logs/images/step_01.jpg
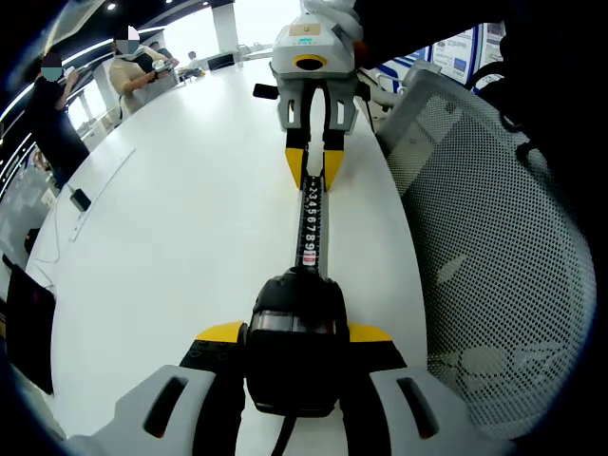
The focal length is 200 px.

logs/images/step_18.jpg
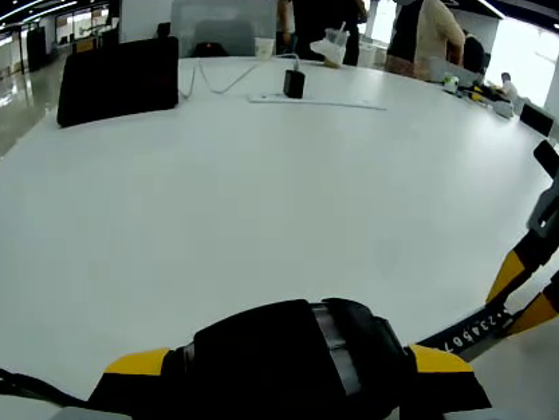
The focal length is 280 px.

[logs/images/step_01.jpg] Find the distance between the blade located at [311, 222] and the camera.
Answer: 201 mm
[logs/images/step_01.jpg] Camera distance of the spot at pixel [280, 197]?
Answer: 228 mm
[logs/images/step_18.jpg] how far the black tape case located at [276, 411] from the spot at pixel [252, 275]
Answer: 134 mm
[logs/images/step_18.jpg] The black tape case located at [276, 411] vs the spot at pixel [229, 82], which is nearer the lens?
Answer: the black tape case located at [276, 411]
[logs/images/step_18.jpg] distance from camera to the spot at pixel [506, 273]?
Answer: 159 mm
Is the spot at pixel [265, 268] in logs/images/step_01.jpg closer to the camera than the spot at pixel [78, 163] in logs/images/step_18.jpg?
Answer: yep
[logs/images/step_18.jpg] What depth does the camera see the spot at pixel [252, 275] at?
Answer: 189 mm
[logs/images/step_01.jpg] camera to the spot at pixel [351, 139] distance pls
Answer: 300 mm
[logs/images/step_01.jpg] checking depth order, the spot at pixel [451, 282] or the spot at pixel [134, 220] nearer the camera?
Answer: the spot at pixel [451, 282]
